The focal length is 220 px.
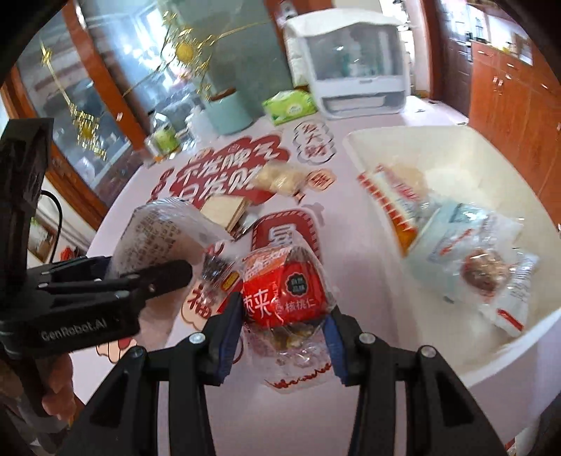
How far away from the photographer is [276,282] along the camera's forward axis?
0.333ft

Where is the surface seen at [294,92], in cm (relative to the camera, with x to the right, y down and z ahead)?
(3.5, -40.0, 47.5)

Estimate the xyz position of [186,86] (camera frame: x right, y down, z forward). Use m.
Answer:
(-0.306, -0.505, 0.511)

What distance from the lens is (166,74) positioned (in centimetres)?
46.1

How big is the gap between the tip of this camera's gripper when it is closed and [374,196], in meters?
0.12

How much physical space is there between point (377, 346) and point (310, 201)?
26.4 centimetres

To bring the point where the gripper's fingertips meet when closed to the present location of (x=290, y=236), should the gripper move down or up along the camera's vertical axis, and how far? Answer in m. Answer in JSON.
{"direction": "up", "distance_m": 0.044}

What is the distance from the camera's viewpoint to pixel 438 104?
1.75 meters

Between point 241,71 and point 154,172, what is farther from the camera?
point 154,172

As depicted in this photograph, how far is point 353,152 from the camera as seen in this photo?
0.733 ft

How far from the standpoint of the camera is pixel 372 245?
242 millimetres

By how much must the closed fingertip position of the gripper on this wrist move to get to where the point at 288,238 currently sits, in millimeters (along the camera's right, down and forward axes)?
(8, -40, 154)

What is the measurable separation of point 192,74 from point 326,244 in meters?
0.66

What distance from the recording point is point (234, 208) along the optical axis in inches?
11.74

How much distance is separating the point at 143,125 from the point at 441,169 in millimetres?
914

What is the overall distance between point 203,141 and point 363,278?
0.61 metres

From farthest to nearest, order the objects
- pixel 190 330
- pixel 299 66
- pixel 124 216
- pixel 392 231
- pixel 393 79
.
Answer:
pixel 124 216 → pixel 299 66 → pixel 393 79 → pixel 190 330 → pixel 392 231

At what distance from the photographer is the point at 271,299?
99 millimetres

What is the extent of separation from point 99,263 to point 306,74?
55.7 cm

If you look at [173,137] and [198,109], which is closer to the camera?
[198,109]

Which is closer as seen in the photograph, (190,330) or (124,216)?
(190,330)

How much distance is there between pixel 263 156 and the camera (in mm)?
430

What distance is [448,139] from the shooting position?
9.01 inches

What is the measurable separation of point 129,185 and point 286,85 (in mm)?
659

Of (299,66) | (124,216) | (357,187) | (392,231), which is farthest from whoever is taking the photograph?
(124,216)

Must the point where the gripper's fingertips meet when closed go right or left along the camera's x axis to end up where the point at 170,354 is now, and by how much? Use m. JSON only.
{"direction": "left", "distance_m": 0.046}

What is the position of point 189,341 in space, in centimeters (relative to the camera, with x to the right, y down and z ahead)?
(-3.6, 3.9, 7.3)
